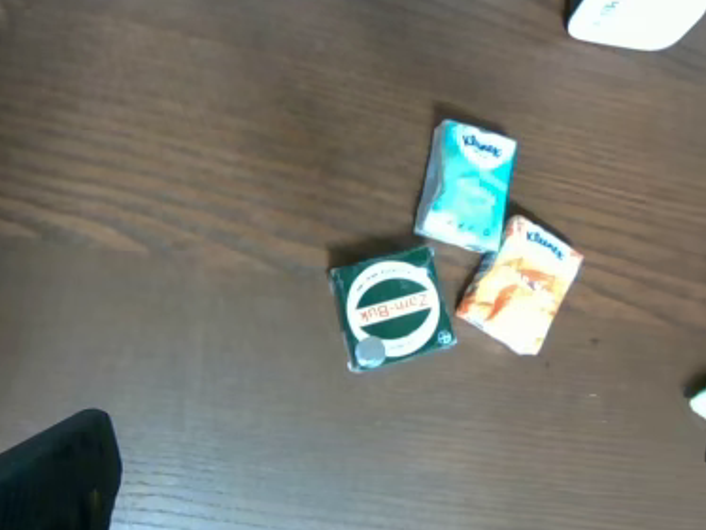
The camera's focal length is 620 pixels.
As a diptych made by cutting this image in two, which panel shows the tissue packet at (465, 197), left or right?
Right
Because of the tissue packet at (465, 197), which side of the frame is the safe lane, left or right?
Left
